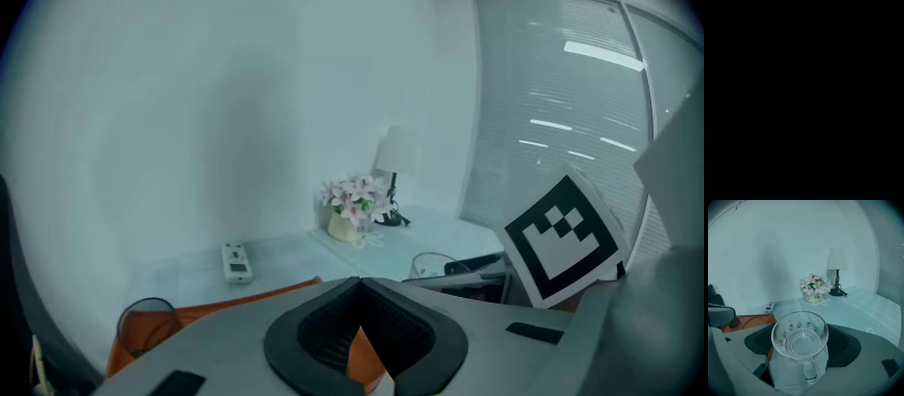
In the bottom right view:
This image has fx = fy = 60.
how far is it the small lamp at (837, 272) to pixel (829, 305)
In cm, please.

About 29cm apart.

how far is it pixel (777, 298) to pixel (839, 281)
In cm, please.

About 62cm apart.

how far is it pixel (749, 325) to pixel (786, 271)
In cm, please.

About 38cm apart.

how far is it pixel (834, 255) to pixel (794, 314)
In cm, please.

About 48cm apart.

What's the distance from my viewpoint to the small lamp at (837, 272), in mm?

Estimated at 423mm.

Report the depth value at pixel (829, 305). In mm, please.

The camera is 341mm from pixel (829, 305).

